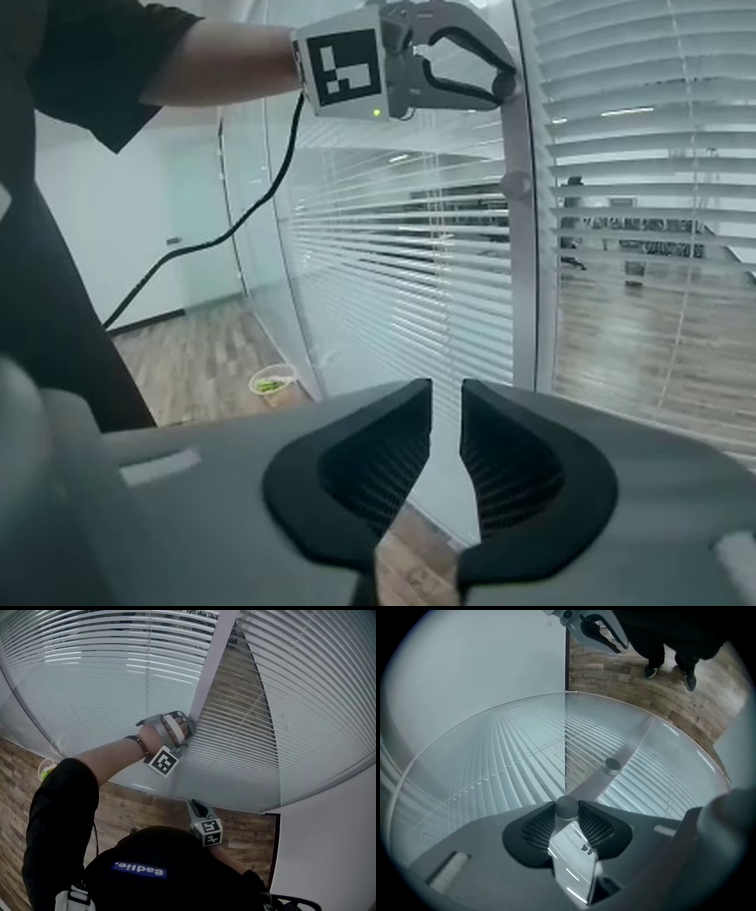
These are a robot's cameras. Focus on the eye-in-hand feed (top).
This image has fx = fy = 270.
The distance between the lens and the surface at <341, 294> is 69.9 cm.
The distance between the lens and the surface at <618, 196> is 17.0 cm.
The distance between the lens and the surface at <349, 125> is 46.1 cm.
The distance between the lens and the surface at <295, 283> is 102.0 cm.
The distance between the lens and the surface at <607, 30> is 10.8 cm.
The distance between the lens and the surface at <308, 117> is 60.0 cm.
